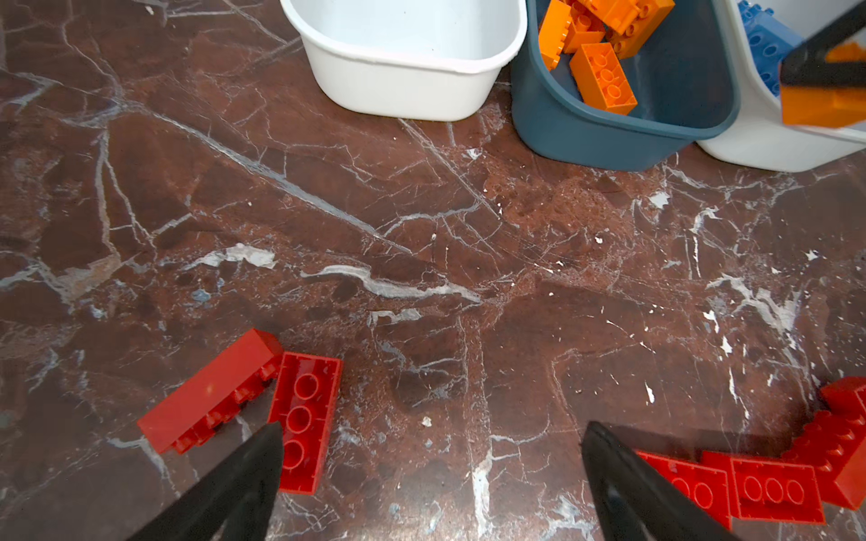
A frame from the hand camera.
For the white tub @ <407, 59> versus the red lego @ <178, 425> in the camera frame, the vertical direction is up.
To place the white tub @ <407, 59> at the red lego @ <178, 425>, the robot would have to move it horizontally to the left in the image.
